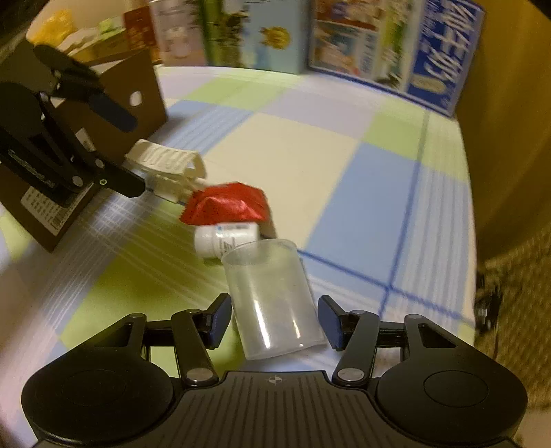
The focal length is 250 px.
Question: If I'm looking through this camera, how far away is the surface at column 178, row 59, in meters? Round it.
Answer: About 0.44 m.

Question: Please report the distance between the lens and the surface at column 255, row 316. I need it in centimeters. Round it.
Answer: About 14 cm.

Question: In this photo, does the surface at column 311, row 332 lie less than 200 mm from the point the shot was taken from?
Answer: Yes.

